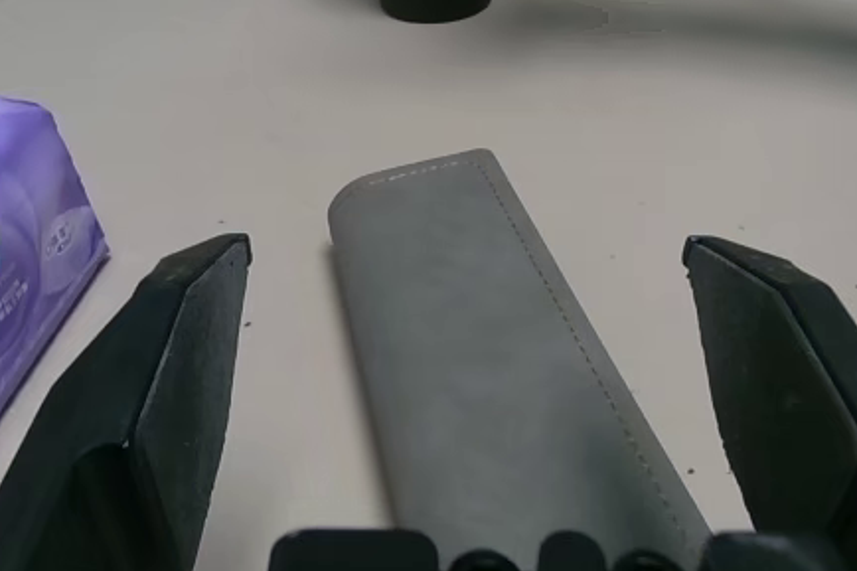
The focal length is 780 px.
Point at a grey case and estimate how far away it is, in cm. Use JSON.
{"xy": [516, 439], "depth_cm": 16.4}
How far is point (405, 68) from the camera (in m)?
0.362
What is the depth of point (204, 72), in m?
0.376
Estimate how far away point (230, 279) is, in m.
0.114
